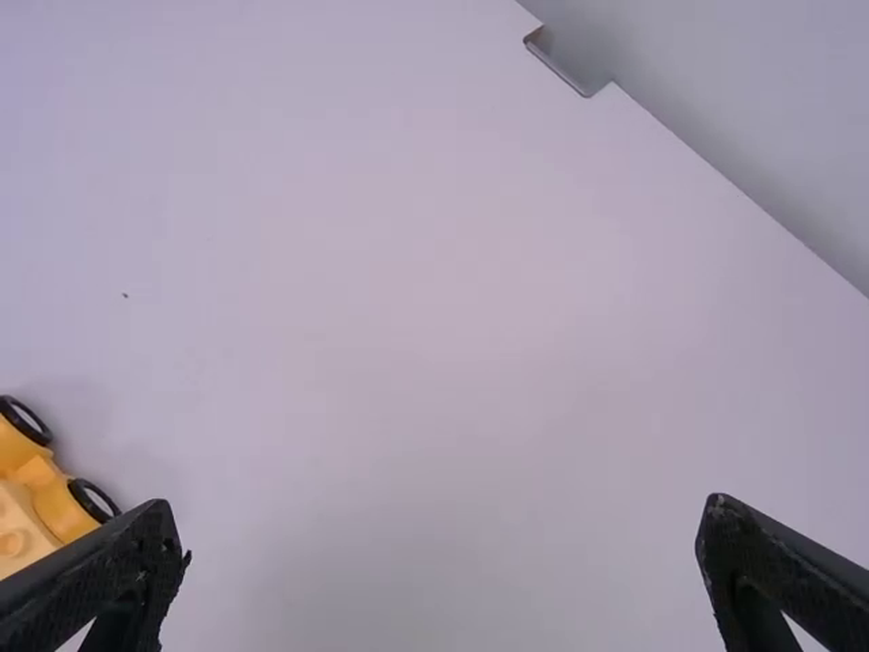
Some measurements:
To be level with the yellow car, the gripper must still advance 8 cm.
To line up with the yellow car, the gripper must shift left.
